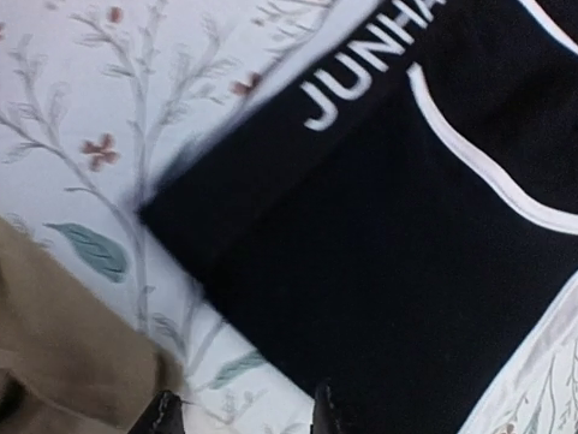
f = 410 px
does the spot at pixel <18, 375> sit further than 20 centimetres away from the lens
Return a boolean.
false
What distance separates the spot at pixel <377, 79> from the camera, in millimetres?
161 millimetres
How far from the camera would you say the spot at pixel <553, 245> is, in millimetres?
184 millimetres
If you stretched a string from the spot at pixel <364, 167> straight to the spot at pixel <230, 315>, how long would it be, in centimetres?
7.6 centimetres
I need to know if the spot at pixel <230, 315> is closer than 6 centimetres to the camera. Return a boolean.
false
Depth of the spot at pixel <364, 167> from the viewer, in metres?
0.159 metres
